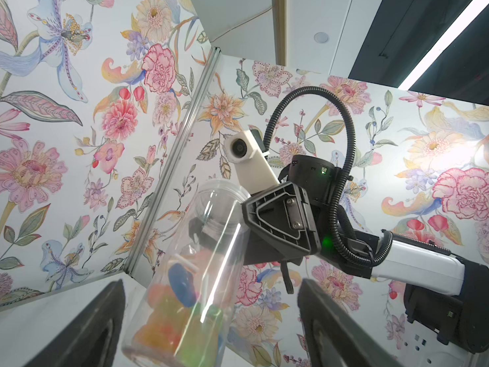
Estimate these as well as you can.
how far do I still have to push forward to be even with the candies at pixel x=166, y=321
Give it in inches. 0.4 inches
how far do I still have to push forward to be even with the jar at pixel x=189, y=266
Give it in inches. 1.5 inches
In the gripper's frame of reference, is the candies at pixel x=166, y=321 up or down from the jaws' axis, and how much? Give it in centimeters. down: 3.7 centimeters
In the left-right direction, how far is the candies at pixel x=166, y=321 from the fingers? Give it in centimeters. left: 2.5 centimeters
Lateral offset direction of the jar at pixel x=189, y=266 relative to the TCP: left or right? left
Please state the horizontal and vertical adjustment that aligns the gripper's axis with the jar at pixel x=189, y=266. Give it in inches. left: 0.6 inches and down: 1.1 inches
